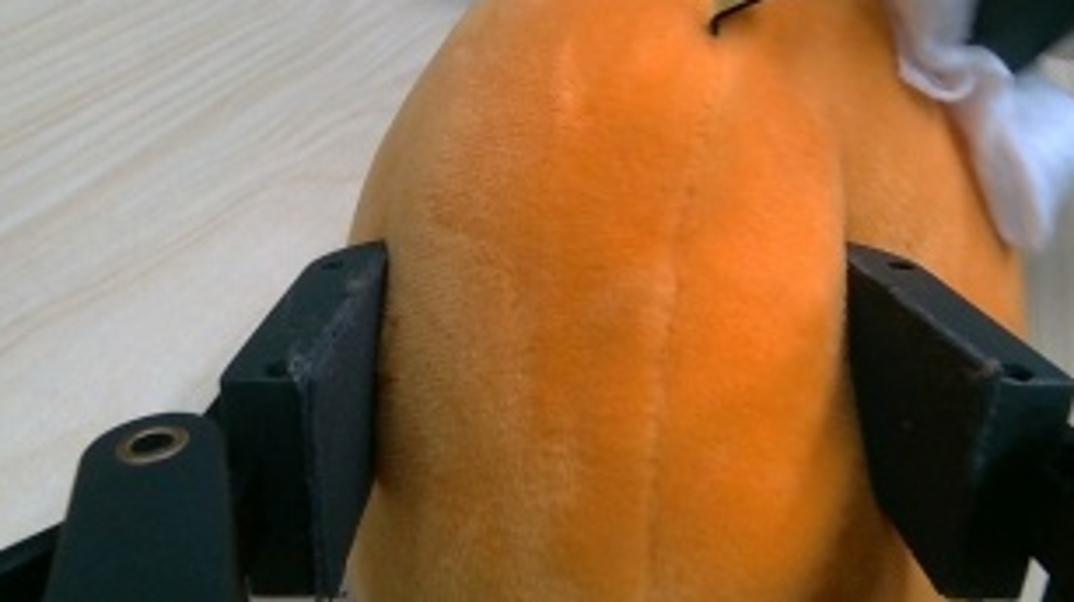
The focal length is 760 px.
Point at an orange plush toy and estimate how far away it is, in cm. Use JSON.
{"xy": [645, 162], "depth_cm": 8.1}
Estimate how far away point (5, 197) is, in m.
0.18
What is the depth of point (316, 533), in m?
0.07
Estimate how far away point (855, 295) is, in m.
0.08
